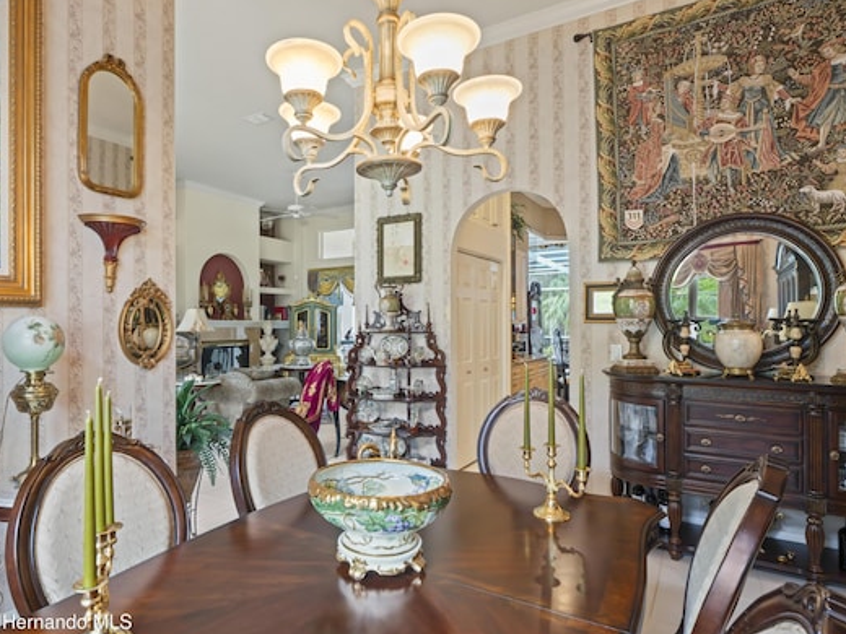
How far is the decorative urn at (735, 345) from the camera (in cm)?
293.0
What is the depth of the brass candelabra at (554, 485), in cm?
161.9
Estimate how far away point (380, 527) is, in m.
1.245
